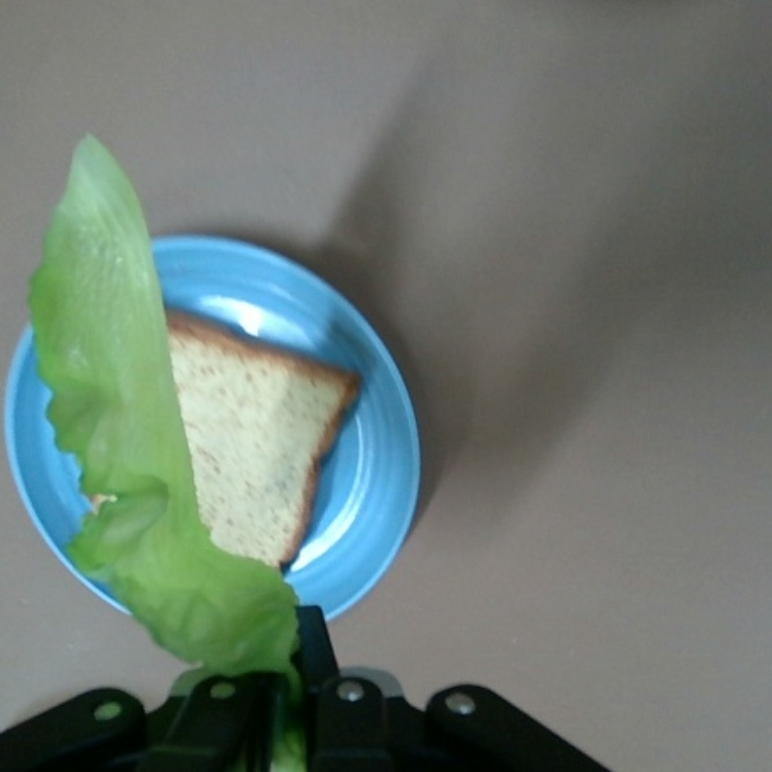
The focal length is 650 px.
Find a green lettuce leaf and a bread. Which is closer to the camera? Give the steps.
Green lettuce leaf: at (217, 606), depth ≈ 12.5 cm
Bread: at (264, 407), depth ≈ 29.5 cm
Depths: 12.5 < 29.5
Answer: green lettuce leaf
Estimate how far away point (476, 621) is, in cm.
33.6
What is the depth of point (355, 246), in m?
0.295
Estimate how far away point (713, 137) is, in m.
0.260
